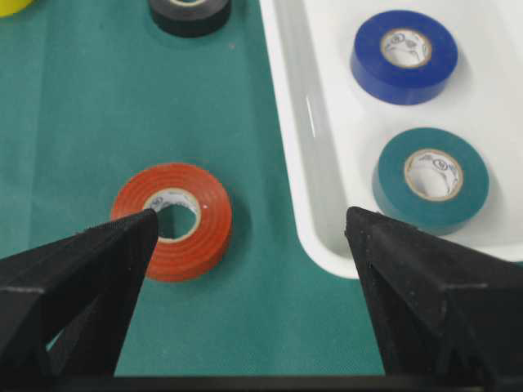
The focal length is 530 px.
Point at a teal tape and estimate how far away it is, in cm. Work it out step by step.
Pixel: (435, 150)
Endpoints: (380, 157), (484, 202)
Apparent size = √((484 − 380)² + (202 − 157)²) = 113 px
Physical size ≈ 6.8 cm
Depth = focal length × physical size / apparent size = 530 × 6.8 / 113 = 31.9 cm
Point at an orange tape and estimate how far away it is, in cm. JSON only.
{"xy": [184, 257], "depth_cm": 31.0}
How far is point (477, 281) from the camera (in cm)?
9.2
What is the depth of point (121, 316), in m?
0.130
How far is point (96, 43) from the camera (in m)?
0.401
